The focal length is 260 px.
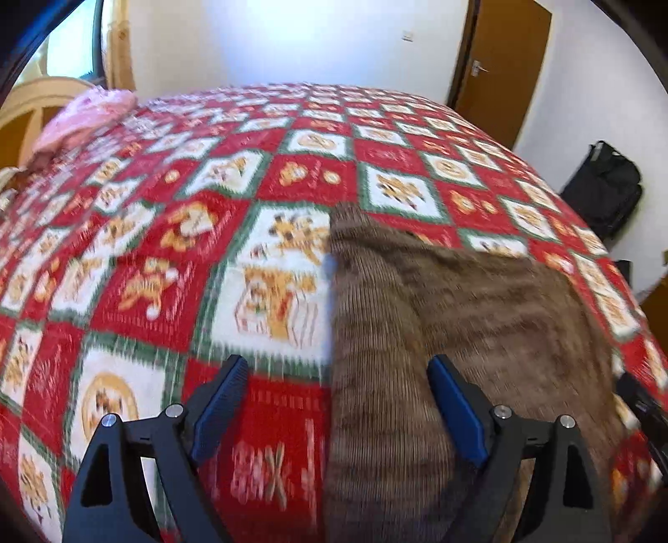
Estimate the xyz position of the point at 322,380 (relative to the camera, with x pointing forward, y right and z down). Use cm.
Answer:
(12.5, -0.7, 4.7)

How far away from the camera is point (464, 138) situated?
46.1 cm

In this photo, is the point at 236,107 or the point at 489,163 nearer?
the point at 489,163

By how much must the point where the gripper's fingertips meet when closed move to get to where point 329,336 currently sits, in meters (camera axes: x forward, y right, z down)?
(0.011, -0.004, -0.008)

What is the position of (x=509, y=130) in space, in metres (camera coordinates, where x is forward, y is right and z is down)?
(1.686, 1.653, -1.508)

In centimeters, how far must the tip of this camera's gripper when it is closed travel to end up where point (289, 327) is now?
3.1

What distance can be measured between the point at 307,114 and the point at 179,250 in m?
0.41

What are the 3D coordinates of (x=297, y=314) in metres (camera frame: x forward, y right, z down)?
(0.148, -0.023, 0.015)

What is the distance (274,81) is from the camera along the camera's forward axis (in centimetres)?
145.1

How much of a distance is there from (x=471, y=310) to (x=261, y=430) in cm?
13.1

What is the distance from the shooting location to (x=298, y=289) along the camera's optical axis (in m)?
0.16

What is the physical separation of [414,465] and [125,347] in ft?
0.54

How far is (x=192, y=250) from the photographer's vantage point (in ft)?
0.55

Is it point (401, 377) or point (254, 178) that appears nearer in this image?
point (401, 377)

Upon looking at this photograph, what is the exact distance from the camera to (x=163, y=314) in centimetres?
13.5

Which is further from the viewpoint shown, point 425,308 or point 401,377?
point 425,308

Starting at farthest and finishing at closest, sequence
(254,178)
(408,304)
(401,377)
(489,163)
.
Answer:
1. (489,163)
2. (254,178)
3. (408,304)
4. (401,377)

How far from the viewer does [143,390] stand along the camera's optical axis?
103 millimetres

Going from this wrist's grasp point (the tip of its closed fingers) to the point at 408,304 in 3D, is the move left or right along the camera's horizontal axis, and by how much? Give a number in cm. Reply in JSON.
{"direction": "right", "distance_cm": 3.5}

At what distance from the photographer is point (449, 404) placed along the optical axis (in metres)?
0.08

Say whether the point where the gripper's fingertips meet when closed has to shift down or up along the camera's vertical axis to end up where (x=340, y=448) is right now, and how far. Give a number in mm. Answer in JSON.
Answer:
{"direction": "down", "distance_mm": 22}

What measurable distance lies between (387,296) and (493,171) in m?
0.40

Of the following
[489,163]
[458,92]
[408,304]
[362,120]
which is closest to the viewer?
[408,304]

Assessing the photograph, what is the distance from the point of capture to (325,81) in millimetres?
1504

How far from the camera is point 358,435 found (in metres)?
0.08

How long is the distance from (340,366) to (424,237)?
154 millimetres

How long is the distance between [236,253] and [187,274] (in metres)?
0.04
